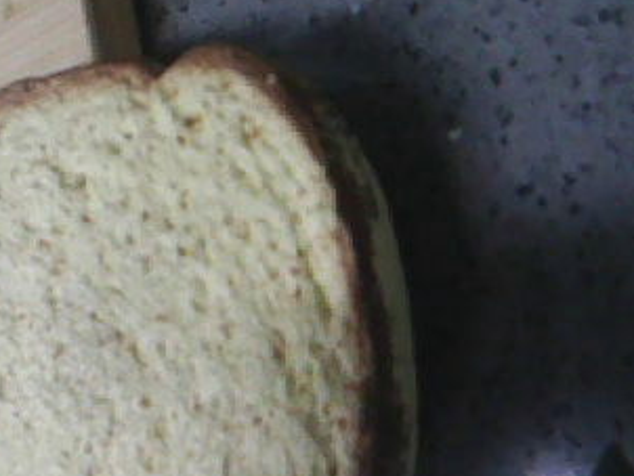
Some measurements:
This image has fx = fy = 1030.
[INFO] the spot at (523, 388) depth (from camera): 6.9 inches
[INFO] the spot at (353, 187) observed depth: 6.4 inches
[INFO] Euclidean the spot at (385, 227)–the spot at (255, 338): 1.1 inches
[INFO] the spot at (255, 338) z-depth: 6.6 inches
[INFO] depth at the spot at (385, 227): 6.6 inches
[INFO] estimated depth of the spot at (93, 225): 7.3 inches
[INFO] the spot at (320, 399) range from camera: 6.4 inches
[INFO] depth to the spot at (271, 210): 6.5 inches
